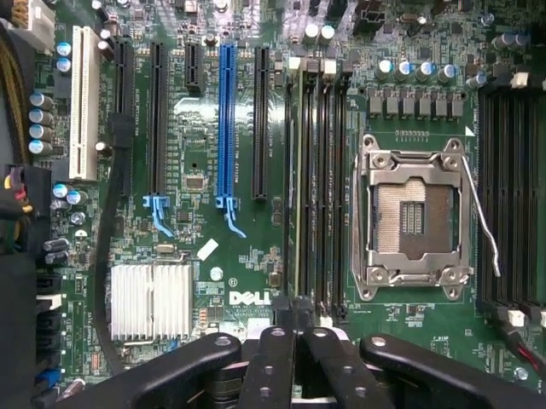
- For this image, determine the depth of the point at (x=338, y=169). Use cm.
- 20.6cm or so.
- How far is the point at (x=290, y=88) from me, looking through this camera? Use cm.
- Around 20.3cm.
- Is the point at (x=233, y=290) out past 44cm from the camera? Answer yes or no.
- no
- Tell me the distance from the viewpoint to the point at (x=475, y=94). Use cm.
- About 21.4cm from the camera.
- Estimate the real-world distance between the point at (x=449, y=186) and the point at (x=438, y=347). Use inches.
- That's roughly 4.0in.
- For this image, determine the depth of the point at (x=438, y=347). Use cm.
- The camera is 21.2cm from the point at (x=438, y=347).
